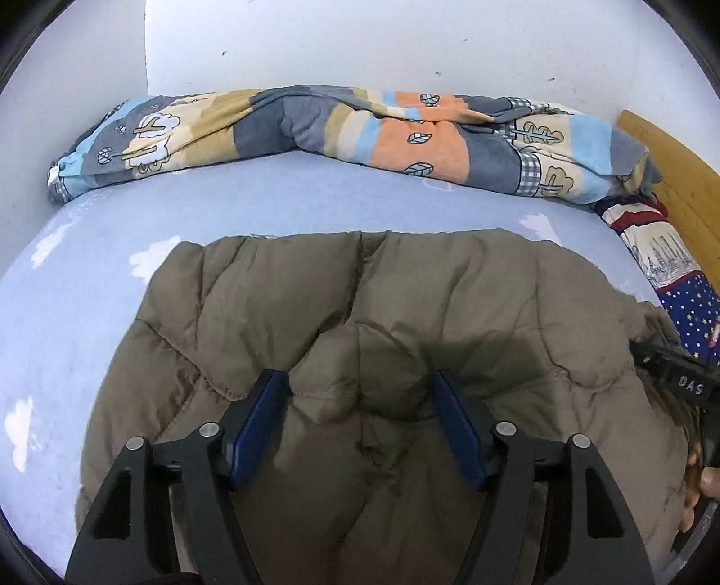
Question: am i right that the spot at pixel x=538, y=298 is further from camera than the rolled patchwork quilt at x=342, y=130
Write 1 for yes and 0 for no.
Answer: 0

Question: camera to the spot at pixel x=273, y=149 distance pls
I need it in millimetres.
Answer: about 456 millimetres

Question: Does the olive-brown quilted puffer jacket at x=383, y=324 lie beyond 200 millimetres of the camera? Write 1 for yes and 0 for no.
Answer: 0

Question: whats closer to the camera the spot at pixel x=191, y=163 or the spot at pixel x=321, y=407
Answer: the spot at pixel x=321, y=407

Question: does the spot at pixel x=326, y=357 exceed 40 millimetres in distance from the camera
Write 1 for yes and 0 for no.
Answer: 1

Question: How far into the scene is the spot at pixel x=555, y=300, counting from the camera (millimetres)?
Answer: about 104 millimetres

